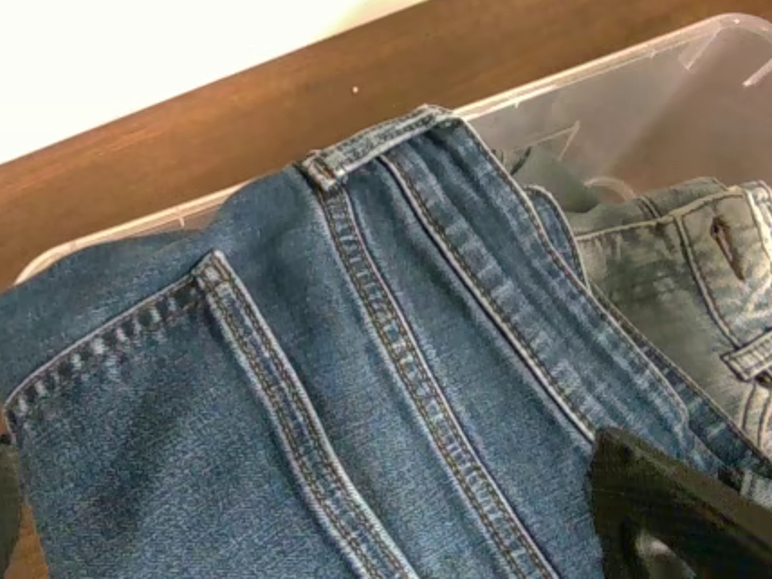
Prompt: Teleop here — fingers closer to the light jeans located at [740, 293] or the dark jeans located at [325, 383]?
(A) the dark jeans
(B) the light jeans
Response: (A)

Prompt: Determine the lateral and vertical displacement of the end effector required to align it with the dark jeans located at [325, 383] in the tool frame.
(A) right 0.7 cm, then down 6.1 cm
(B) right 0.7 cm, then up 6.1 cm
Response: (A)

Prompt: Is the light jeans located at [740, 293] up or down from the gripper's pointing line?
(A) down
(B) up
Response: (A)

